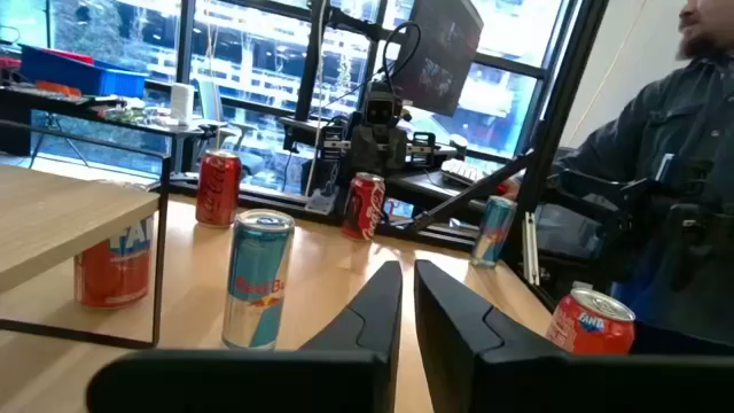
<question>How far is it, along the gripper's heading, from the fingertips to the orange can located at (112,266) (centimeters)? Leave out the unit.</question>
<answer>21.3</answer>
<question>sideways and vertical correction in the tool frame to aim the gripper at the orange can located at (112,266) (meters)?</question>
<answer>left: 0.256 and down: 0.115</answer>
